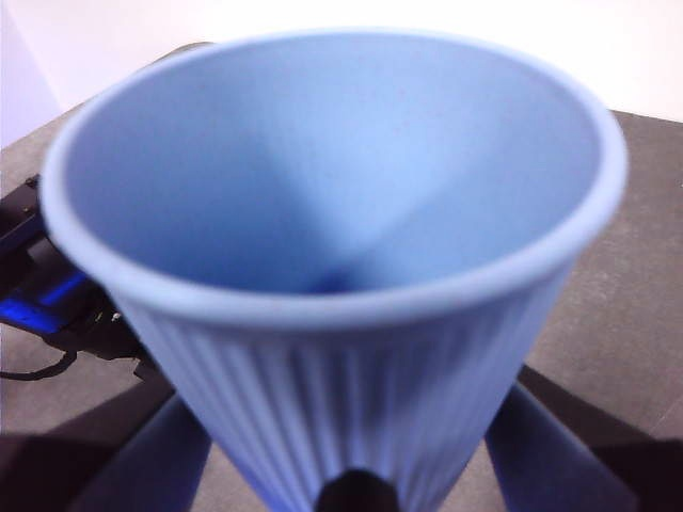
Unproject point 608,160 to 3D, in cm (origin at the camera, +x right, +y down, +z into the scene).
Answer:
(3.5, -1.3, 6.5)

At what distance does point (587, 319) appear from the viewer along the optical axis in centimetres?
45.9

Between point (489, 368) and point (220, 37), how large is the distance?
3.244ft

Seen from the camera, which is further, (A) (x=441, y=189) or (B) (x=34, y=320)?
(B) (x=34, y=320)

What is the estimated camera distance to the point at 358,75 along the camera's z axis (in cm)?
10.7

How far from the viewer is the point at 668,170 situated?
0.605m

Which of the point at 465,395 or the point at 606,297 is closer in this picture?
the point at 465,395

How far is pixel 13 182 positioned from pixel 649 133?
0.892 m

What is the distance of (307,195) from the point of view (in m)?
0.122

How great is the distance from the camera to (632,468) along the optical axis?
58 mm

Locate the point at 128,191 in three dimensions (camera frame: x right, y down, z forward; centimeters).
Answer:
(-3.9, -1.1, 8.6)

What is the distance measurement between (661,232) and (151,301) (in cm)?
60.4

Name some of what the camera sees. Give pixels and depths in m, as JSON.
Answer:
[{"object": "cup", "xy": [342, 266], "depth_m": 0.134}]

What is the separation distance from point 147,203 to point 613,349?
451mm

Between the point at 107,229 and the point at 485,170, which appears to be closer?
the point at 107,229

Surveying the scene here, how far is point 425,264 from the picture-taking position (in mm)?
124

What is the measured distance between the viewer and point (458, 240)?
113 millimetres

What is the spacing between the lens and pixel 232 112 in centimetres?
10.4
